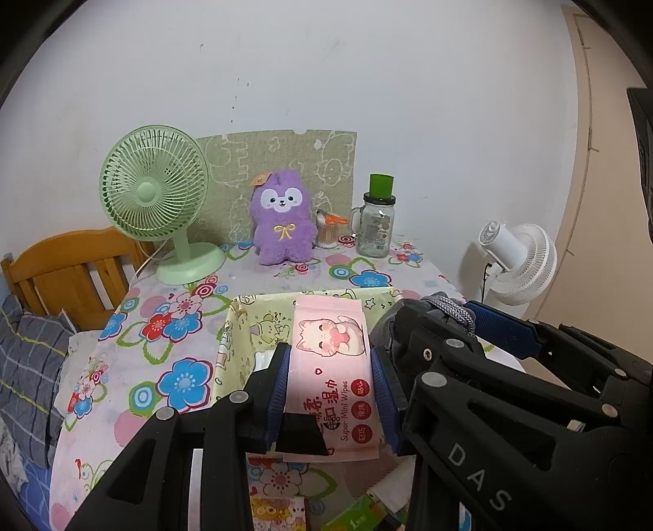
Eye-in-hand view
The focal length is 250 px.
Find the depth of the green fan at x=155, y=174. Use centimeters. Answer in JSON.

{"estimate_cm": 30.3}

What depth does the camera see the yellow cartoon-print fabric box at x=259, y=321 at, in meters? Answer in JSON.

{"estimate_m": 0.284}

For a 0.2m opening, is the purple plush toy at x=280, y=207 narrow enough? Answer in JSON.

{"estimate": true}

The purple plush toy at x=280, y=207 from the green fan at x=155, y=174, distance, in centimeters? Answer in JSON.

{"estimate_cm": 26.8}

